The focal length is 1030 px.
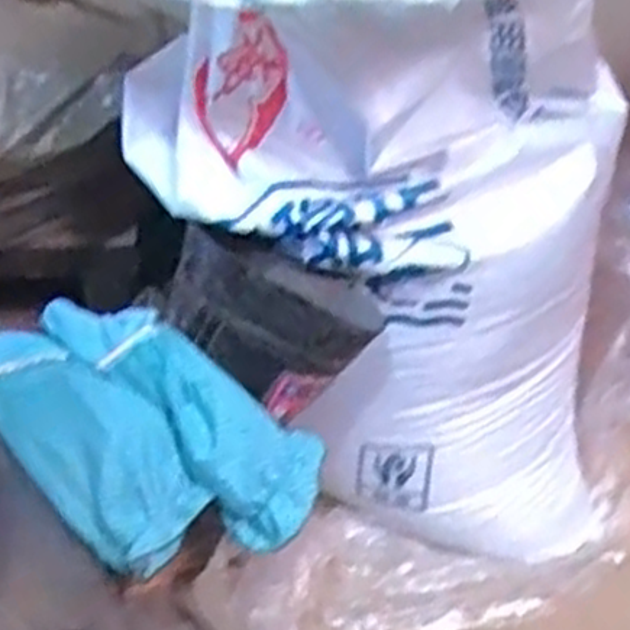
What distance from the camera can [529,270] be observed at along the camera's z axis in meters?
0.84

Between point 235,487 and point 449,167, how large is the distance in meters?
0.30

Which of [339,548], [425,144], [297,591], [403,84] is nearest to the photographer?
[403,84]

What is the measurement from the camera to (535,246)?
32.72 inches

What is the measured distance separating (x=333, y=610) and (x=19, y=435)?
0.34m

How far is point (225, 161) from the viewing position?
83.1cm

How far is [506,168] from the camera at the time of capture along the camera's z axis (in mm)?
834

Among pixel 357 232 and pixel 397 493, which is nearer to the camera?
pixel 357 232

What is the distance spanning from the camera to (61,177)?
0.99 meters

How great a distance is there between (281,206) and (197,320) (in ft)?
0.35

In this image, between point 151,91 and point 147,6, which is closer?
point 151,91

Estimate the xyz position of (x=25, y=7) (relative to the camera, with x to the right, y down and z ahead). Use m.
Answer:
(-0.286, -0.303, 0.998)

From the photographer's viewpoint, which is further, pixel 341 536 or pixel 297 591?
pixel 341 536

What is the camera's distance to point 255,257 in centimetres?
81.2

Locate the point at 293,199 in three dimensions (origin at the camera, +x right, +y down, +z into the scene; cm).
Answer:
(-1.7, -8.9, 78.7)

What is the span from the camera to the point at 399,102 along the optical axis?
761 mm

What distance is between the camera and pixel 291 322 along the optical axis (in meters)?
0.79

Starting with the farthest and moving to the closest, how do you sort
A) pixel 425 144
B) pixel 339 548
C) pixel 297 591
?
pixel 339 548
pixel 297 591
pixel 425 144

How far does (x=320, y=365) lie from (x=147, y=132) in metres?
0.24

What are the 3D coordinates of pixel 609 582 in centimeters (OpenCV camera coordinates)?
(27.5, 24.9, 99.2)

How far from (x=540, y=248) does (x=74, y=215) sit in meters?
0.49

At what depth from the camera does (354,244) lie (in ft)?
2.60

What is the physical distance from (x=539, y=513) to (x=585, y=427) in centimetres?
10.7
